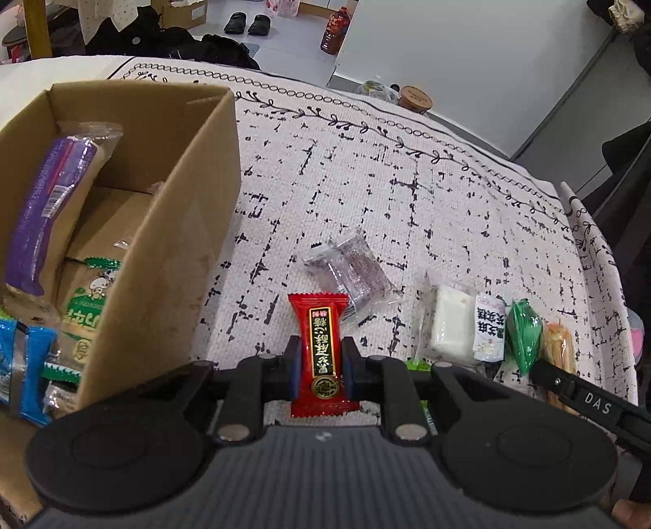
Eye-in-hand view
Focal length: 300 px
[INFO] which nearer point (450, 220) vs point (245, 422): point (245, 422)
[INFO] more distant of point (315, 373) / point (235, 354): point (235, 354)
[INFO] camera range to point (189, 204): 11 centimeters
